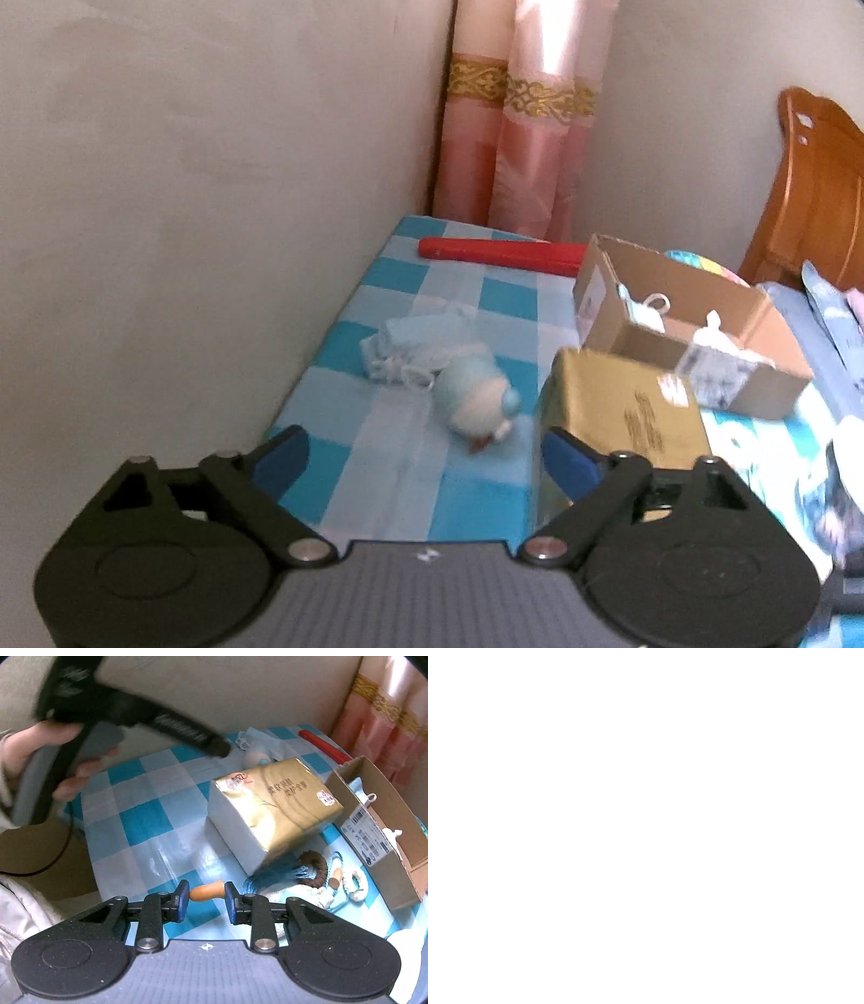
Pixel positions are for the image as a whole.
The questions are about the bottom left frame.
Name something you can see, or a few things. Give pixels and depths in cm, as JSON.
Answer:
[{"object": "brown hair scrunchie", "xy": [315, 870], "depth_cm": 20.6}, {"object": "gold tissue pack", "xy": [273, 811], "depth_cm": 18.0}]

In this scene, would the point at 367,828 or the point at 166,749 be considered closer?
the point at 367,828

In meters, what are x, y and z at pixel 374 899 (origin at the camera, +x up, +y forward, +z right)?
(-0.085, 0.201, 0.238)

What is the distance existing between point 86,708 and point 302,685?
45.7 cm

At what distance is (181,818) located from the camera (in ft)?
0.801

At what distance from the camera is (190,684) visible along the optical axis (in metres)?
0.237

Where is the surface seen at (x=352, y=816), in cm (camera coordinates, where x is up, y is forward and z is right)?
(3.2, 21.8, 19.6)

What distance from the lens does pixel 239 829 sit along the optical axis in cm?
18.7

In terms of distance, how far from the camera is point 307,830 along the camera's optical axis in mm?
178

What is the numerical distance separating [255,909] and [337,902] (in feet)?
0.603

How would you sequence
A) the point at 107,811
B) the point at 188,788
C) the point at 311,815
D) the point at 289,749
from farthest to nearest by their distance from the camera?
the point at 289,749 > the point at 188,788 > the point at 107,811 > the point at 311,815

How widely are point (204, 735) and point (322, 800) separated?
0.490 ft

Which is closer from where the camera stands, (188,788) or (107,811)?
(107,811)

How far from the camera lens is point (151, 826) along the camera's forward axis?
23.5 centimetres

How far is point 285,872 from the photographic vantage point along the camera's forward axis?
0.698 ft

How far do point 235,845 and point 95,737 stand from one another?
167 mm

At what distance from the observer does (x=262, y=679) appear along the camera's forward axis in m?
0.271

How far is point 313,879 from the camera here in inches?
7.82
